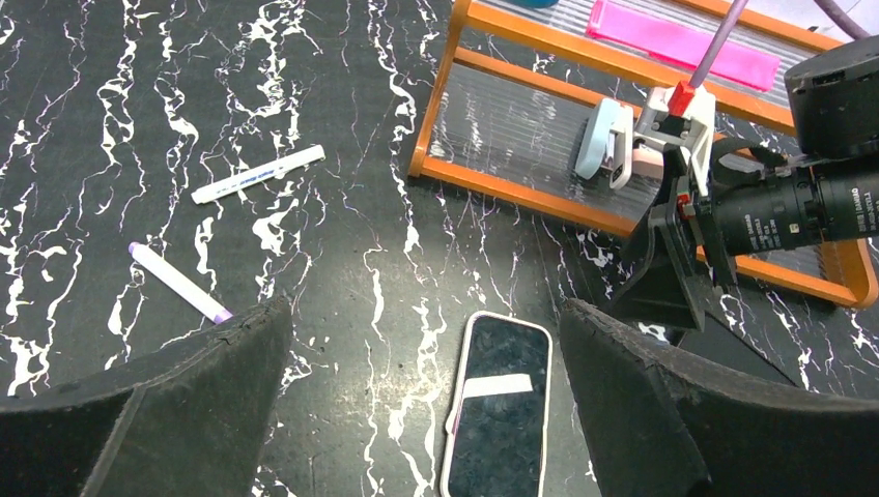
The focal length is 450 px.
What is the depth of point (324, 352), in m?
0.354
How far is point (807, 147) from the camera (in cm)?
28.0
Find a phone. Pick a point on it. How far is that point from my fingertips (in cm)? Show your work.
Where the fingertips would meet: at (424, 306), depth ≈ 14.9 cm
Phone: at (495, 424), depth ≈ 34.5 cm
Forward = object depth − fingertip depth = 34.5 − 14.9 = 19.6 cm
Right of the fingertips ≈ 5.2 cm
Down from the fingertips ≈ 11.4 cm
Total distance = √(forward² + right² + down²) = √(19.6² + 5.2² + 11.4²) = 23.3 cm
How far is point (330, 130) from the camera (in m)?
0.450
